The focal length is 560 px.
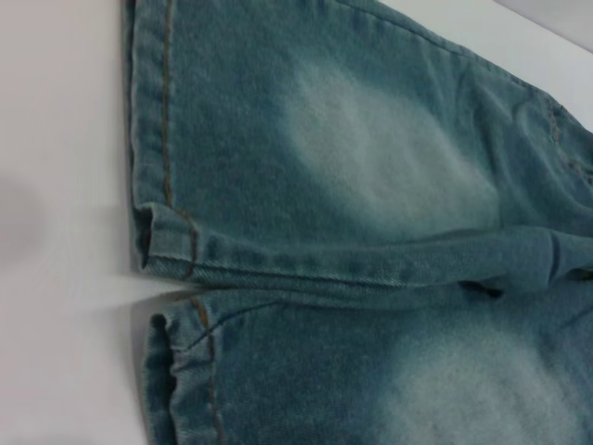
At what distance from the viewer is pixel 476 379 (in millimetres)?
260

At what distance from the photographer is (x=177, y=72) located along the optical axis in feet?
0.726

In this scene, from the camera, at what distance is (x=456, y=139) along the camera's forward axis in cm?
33.9

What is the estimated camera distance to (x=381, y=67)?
1.045 feet

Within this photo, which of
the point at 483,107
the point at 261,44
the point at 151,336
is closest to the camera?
the point at 151,336

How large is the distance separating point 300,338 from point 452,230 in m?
0.126

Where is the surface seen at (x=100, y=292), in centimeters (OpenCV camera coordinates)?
(-5.8, 2.1, 17.2)

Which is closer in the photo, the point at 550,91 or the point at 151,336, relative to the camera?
the point at 151,336

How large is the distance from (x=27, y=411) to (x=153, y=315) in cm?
4.1

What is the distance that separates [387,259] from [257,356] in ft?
0.200

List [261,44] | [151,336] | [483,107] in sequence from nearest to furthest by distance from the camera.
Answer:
[151,336] → [261,44] → [483,107]

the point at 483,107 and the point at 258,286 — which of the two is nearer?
the point at 258,286

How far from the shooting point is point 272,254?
196 millimetres

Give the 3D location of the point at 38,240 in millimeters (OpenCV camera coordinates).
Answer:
(-74, 5, 166)

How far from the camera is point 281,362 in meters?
0.198

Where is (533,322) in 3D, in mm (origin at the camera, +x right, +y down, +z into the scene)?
(130, 52, 306)

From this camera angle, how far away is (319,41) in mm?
289

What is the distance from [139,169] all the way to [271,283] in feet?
0.198

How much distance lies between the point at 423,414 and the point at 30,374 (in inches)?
5.99

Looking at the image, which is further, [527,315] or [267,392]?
[527,315]

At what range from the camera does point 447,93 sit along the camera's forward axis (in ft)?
1.169

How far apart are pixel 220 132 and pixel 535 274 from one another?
0.168m

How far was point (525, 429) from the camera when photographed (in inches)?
10.59
